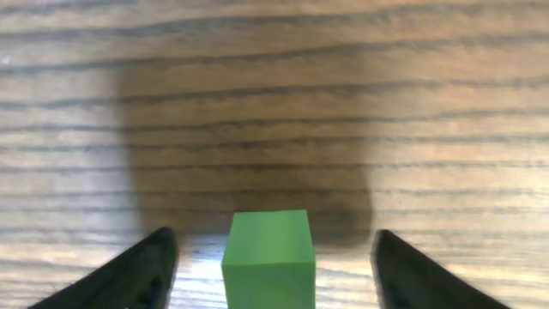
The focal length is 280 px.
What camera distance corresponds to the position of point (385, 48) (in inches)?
3.42

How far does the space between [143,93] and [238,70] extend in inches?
1.26

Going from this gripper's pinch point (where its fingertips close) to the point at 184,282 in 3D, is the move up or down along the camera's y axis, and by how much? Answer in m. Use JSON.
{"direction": "down", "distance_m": 0.022}

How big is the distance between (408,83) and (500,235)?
73 millimetres

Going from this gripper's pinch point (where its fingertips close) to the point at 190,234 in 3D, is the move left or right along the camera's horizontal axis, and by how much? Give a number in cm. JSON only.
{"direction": "left", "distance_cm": 3.2}

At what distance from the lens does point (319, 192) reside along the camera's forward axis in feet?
0.337

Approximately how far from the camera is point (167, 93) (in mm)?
92

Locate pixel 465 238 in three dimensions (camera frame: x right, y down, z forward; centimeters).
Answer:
(7.5, 3.2, 10.9)

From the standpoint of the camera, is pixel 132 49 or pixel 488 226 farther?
pixel 488 226

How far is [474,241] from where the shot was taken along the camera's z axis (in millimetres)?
110

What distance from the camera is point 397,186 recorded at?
0.102 m

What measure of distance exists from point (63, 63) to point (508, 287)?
7.39 inches

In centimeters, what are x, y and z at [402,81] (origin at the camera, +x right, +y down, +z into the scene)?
(4.2, -2.4, 9.0)

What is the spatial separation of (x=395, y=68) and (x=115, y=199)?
0.108 m

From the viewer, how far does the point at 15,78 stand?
9.0 cm

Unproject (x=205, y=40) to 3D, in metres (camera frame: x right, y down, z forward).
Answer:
(-0.021, -0.036, 0.086)

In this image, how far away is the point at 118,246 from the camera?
11.1cm

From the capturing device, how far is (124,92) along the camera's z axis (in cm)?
9.1

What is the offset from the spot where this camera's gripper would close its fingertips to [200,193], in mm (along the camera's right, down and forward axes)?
(-27, -17, 4)

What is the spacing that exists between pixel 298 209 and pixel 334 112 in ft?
0.123

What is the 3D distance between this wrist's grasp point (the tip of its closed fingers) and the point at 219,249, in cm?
2.5

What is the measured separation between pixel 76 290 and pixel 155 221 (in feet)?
0.137

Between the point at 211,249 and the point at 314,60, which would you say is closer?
the point at 314,60

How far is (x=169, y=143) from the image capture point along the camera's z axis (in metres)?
0.097
